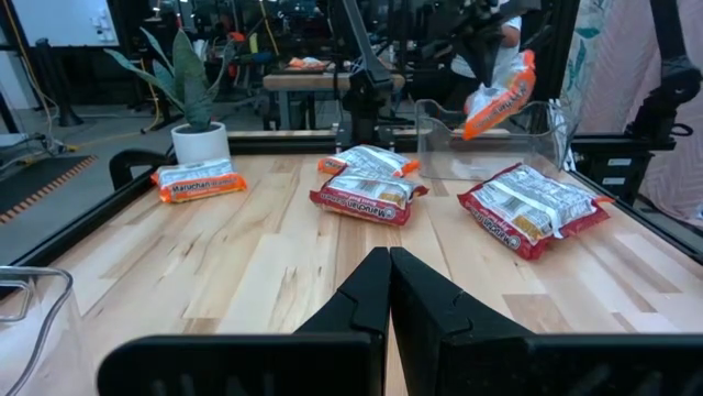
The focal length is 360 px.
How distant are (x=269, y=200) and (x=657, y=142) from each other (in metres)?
0.853

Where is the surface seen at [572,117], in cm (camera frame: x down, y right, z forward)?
(-16.5, 42.5, 68.8)

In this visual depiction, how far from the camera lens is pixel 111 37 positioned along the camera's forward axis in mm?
3905

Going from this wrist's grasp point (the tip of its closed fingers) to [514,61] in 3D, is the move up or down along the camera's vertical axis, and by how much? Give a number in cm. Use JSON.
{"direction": "up", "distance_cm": 22.2}

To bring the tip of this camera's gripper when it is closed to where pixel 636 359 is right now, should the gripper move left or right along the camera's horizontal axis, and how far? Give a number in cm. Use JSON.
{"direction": "right", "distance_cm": 1.8}

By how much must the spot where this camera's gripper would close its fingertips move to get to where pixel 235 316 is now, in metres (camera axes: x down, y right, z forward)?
(0.091, -0.125, 0.231)

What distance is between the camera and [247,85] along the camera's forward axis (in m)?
3.581

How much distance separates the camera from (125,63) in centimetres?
58.8

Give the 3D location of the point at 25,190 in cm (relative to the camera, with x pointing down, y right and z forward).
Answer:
(-8.4, -250.4, 267.4)

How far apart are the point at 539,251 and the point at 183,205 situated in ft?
1.662

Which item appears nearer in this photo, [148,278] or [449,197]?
[148,278]

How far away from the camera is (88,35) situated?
12.720ft

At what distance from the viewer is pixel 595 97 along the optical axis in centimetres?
337.1

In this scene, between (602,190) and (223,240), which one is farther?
(602,190)

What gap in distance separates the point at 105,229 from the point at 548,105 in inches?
31.76

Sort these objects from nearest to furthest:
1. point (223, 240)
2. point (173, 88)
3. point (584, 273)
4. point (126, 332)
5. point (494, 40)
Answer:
1. point (126, 332)
2. point (584, 273)
3. point (223, 240)
4. point (494, 40)
5. point (173, 88)

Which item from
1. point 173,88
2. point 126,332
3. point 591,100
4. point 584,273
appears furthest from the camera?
point 591,100

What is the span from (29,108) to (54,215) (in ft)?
8.115

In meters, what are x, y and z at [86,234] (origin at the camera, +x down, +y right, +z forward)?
(0.044, -0.362, 0.473)

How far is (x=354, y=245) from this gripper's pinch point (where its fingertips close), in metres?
0.340

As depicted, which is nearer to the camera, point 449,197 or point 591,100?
point 449,197

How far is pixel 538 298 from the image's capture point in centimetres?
35.6

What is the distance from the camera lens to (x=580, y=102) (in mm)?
3536

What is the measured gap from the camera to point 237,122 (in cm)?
357.0

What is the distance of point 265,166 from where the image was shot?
0.708 meters

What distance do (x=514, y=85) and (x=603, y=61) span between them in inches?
142.54

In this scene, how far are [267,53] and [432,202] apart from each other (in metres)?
3.407
